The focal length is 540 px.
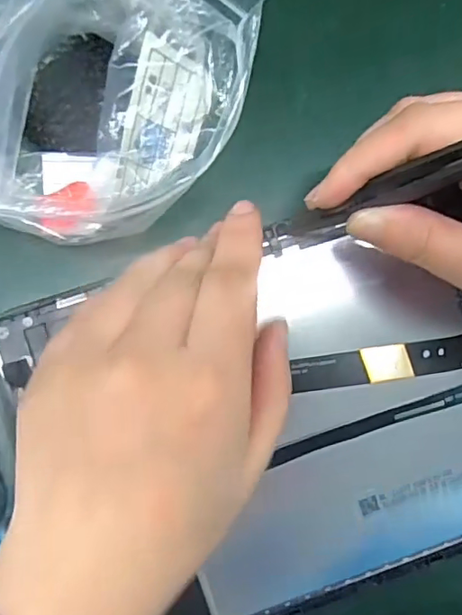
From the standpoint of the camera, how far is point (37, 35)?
19.6 centimetres

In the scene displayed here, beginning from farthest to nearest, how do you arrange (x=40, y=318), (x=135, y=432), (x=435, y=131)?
(x=40, y=318) → (x=435, y=131) → (x=135, y=432)

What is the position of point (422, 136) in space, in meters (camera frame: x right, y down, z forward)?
(0.057, -0.051, 0.169)

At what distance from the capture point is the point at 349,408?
228 millimetres

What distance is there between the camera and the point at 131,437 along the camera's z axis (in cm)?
14.4

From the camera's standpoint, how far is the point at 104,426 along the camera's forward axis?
0.479 feet

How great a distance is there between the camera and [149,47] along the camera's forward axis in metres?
0.212

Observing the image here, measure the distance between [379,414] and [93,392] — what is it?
0.126 m

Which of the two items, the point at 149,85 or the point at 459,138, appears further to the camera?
the point at 149,85

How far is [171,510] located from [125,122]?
0.474 ft

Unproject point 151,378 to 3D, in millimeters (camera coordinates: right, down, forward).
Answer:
(-22, 20, 145)

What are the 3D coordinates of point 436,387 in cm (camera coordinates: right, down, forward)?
(8.6, 3.4, 22.9)

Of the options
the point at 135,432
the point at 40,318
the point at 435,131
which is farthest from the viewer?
the point at 40,318

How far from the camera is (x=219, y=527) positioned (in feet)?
0.522

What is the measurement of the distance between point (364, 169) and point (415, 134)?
1.8cm

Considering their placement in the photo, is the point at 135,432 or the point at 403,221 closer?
the point at 135,432

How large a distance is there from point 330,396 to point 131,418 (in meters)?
0.115

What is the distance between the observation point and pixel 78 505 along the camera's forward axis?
0.145 m

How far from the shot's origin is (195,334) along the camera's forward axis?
158mm

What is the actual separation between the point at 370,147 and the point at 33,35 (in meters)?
0.124

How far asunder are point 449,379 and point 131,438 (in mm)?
148

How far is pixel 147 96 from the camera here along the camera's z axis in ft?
0.712

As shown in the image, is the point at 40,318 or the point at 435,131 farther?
the point at 40,318
